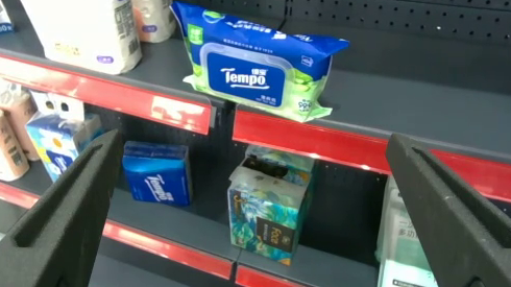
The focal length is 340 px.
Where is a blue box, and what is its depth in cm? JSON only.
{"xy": [155, 171], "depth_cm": 67.0}
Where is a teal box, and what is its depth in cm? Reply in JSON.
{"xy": [268, 206], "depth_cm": 55.7}
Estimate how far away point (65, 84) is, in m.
0.478
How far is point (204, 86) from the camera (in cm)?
40.5
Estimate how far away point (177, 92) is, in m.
0.421
